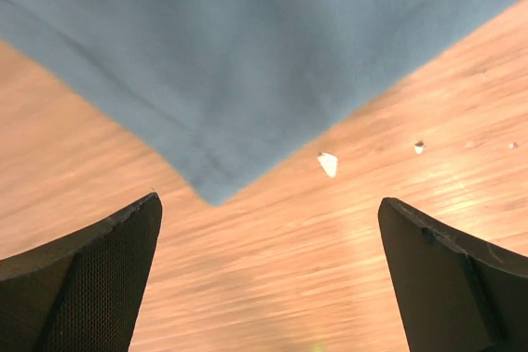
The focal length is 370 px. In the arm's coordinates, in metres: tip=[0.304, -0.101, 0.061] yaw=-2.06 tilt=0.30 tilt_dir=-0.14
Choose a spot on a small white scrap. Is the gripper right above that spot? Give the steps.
Small white scrap: at (329, 160)
Where the gripper would land: (283, 139)
Gap right in the image ≈ 0.024 m
Gap up in the image ≈ -0.012 m
Image right, in the arm's axes = (cos(yaw), sin(yaw)) = (cos(-2.06), sin(-2.06)) = (-0.470, -0.883)
Image up, in the arm's axes = (-sin(yaw), cos(yaw)) = (0.883, -0.470)
Move = gap right · image right + gap up · image up = 0.024 · (-0.470, -0.883) + (-0.012) · (0.883, -0.470) = (-0.022, -0.016) m
Target = tip + move = (0.304, -0.101) + (-0.022, -0.016) = (0.282, -0.117) m
Length of the move = √((-0.022)² + (-0.016)²) = 0.027 m
Lined up (within 0.02 m)? 0.027 ≥ 0.02, so no
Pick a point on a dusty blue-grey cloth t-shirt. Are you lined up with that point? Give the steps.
Dusty blue-grey cloth t-shirt: at (227, 46)
Where the gripper would land: (283, 139)
Gap right in the image ≈ -0.024 m
Gap up in the image ≈ 0.048 m
Image right, in the arm's axes = (cos(yaw), sin(yaw)) = (cos(-2.06), sin(-2.06)) = (-0.470, -0.883)
Image up, in the arm's axes = (-sin(yaw), cos(yaw)) = (0.883, -0.470)
Move = gap right · image right + gap up · image up = -0.024 · (-0.470, -0.883) + 0.048 · (0.883, -0.470) = (0.054, -0.001) m
Target = tip + move = (0.304, -0.101) + (0.054, -0.001) = (0.358, -0.102) m
Length of the move = √(0.054² + (-0.001)²) = 0.054 m
Lined up (within 0.02 m)? 0.054 ≥ 0.02, so no
